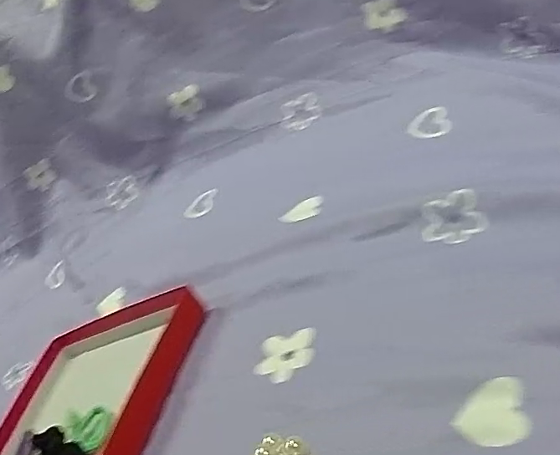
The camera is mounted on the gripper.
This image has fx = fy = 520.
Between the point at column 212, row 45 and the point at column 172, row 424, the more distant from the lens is the point at column 212, row 45.
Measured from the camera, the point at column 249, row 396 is 31.3 centimeters away.
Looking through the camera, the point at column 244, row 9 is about 56.1 centimeters away.
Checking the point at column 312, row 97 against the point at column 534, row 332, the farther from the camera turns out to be the point at column 312, row 97.
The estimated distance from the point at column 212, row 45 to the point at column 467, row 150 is 32.5 centimeters.
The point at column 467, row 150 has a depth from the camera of 40.5 centimeters.
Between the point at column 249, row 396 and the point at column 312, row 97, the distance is 34.3 centimeters.
